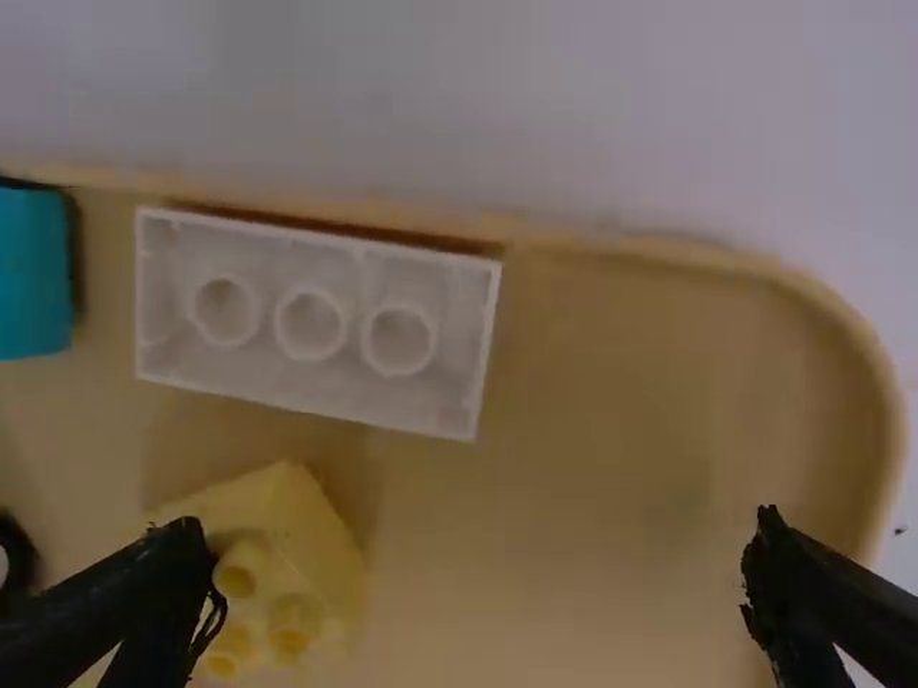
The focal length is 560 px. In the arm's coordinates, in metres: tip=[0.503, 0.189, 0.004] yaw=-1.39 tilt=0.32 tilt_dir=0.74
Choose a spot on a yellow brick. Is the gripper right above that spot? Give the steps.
Yellow brick: at (310, 582)
Going straight down, the gripper lands at: (490, 502)
Offset right in the image ≈ -0.030 m
Offset up in the image ≈ -0.009 m
Image right, in the arm's axes = (cos(yaw), sin(yaw)) = (cos(-1.39), sin(-1.39)) = (0.180, -0.984)
Image up, in the arm's axes = (-sin(yaw), cos(yaw)) = (0.984, 0.180)
Move = offset right × image right + offset up × image up = -0.030 × (0.180, -0.984) + (-0.009) × (0.984, 0.180) = (-0.014, 0.028) m
Target = tip + move = (0.503, 0.189) + (-0.014, 0.028) = (0.489, 0.217) m
Length of the move = √((-0.014)² + 0.028²) = 0.031 m
Lined up (within 0.02 m)? 0.031 ≥ 0.02, so no
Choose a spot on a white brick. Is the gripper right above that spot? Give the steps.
White brick: at (310, 320)
Going straight down, the gripper lands at: (490, 502)
Offset right in the image ≈ -0.029 m
Offset up in the image ≈ 0.039 m
Image right, in the arm's axes = (cos(yaw), sin(yaw)) = (cos(-1.39), sin(-1.39)) = (0.180, -0.984)
Image up, in the arm's axes = (-sin(yaw), cos(yaw)) = (0.984, 0.180)
Move = offset right × image right + offset up × image up = -0.029 × (0.180, -0.984) + 0.039 × (0.984, 0.180) = (0.033, 0.036) m
Target = tip + move = (0.503, 0.189) + (0.033, 0.036) = (0.536, 0.225) m
Length of the move = √(0.033² + 0.036²) = 0.049 m
Lined up (within 0.02 m)? 0.049 ≥ 0.02, so no
